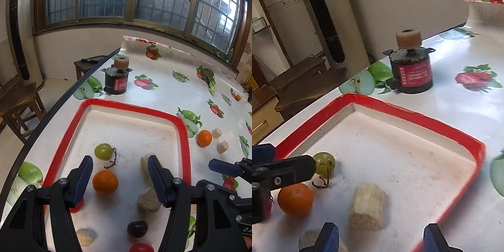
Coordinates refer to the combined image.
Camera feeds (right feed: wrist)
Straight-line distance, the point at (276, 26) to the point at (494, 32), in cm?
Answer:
191.6
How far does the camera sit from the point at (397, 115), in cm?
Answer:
26.3
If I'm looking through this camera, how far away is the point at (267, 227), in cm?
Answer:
20.5
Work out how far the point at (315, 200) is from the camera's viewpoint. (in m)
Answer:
0.219
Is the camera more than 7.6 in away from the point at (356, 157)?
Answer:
Yep
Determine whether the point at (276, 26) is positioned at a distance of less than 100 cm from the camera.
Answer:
Nope
